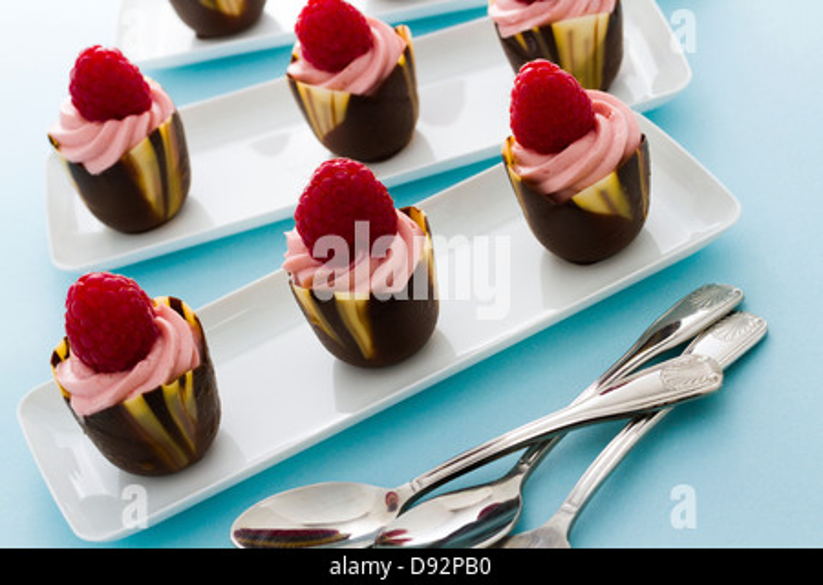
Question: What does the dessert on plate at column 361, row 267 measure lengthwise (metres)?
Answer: From one end to the other, the dessert on plate at column 361, row 267 is roughly 0.055 m.

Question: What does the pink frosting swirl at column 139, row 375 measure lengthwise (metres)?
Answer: From one end to the other, the pink frosting swirl at column 139, row 375 is roughly 0.036 m.

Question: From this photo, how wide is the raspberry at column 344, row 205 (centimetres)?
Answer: The breadth of the raspberry at column 344, row 205 is about 2.5 cm.

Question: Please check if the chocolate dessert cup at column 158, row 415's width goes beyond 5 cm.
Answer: No.

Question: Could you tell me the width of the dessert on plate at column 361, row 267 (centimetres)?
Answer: From the image, the width of the dessert on plate at column 361, row 267 is estimated at 3.8 cm.

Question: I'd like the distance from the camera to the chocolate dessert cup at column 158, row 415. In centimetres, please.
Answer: From where the picture was taken, the chocolate dessert cup at column 158, row 415 is about 43.0 cm away.

